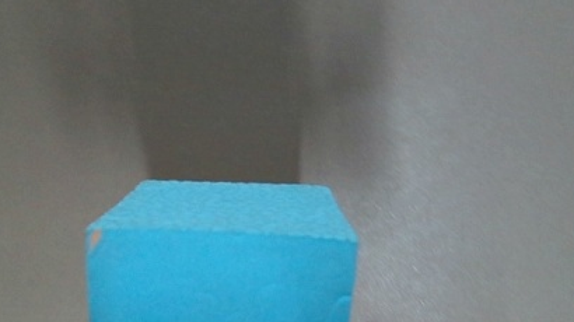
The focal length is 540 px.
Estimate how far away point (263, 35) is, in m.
0.216
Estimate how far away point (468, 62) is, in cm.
21.0
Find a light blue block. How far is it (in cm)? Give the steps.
Pixel: (220, 283)
Opposite edges: (91, 319), (347, 319)
Size in pixels = 347 - 91 = 256 px
Real size ≈ 5.5 cm
Depth = focal length · real size / size in pixels = 540 · 5.5 / 256 = 11.6 cm
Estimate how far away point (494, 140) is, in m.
0.214
